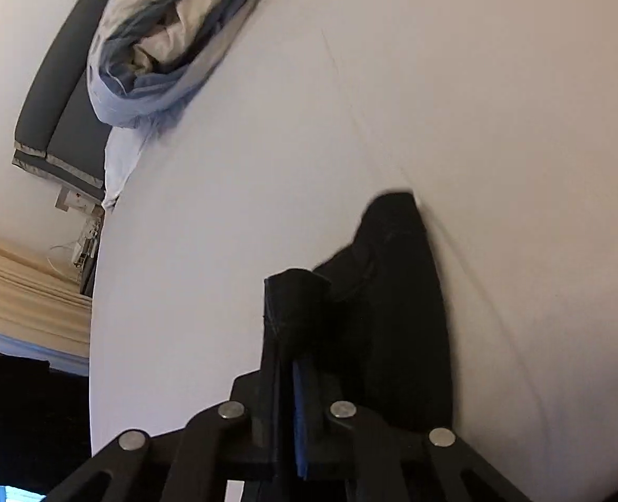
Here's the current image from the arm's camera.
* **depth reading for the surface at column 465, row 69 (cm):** 15.7
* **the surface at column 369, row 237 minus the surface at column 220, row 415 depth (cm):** 7.8
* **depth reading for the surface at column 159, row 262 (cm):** 39.4
